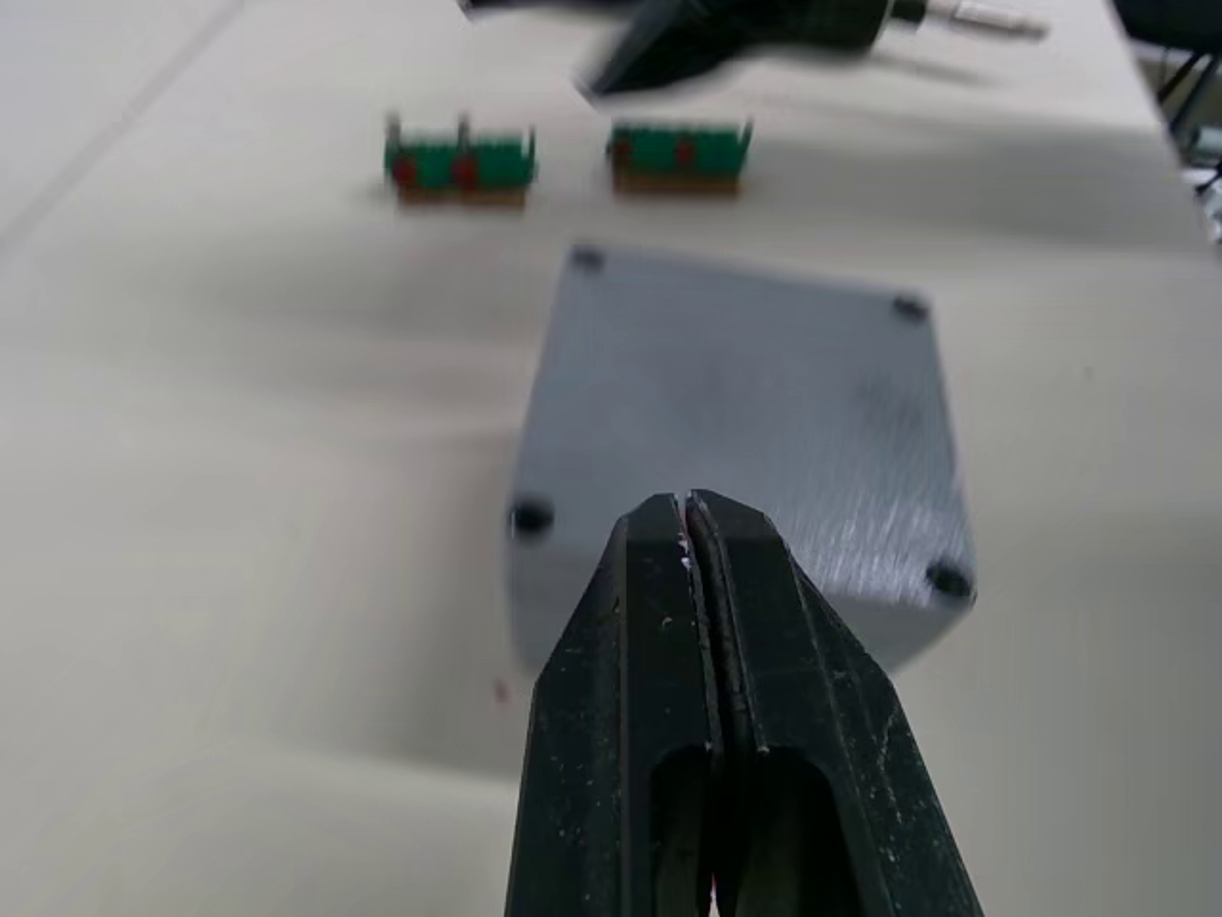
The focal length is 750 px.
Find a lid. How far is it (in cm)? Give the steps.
Position in the image: (747, 409)
Edge pixels: (518, 458), (957, 460)
Size in the image = sqrt((957 - 518)**2 + (460 - 458)**2) = 439 px
True size ~ 7.8 cm
Distance = focal length * true size / size in the image = 750 * 7.8 / 439 = 13.3 cm
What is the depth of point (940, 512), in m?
0.127
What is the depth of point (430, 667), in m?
0.158
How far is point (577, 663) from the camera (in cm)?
6.6
